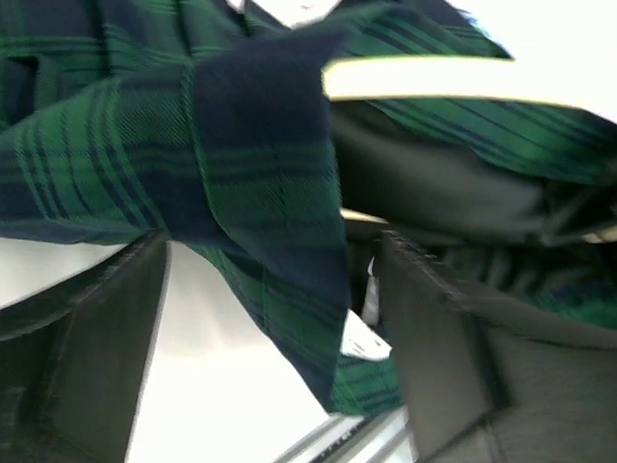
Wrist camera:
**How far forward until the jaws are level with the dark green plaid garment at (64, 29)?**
About 17 cm

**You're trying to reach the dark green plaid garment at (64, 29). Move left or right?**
Left

